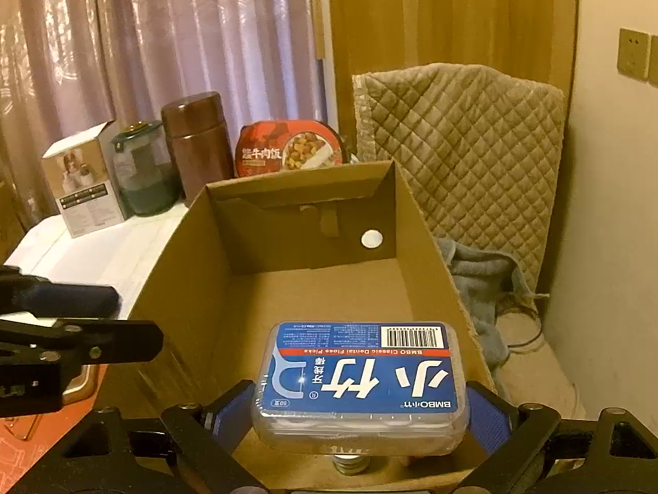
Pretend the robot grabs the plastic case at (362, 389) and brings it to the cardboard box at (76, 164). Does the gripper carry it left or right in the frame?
left
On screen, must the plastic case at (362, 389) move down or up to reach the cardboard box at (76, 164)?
up
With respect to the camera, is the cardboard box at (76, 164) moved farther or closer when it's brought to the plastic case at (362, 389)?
closer
